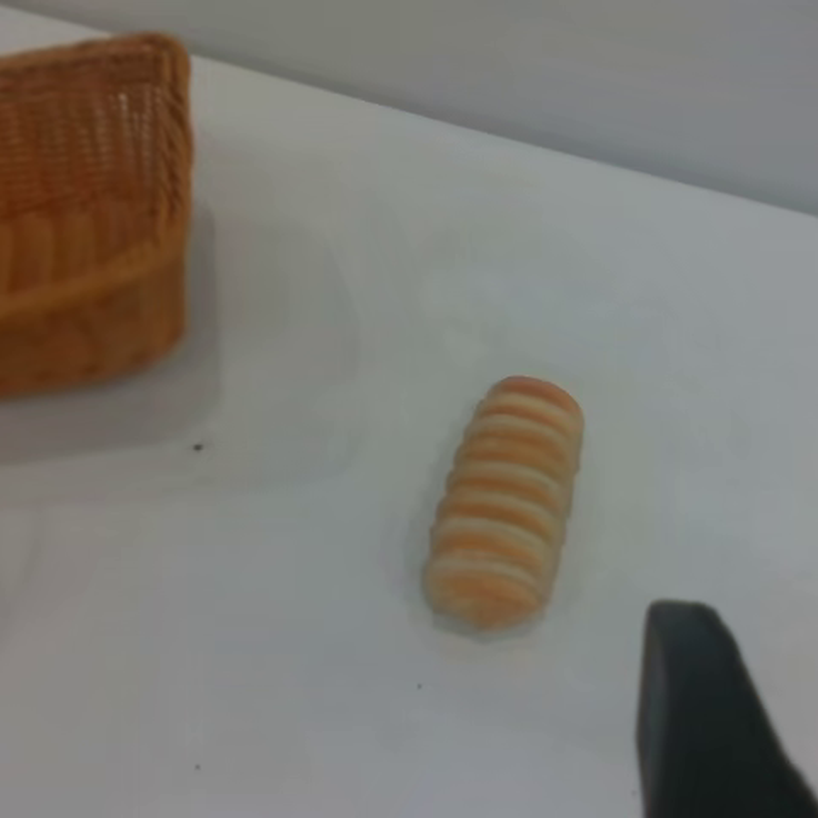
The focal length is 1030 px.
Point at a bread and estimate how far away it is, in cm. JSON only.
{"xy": [506, 501], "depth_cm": 50.4}
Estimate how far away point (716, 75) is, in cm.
68.7
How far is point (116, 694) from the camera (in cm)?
46.9
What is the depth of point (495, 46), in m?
0.726
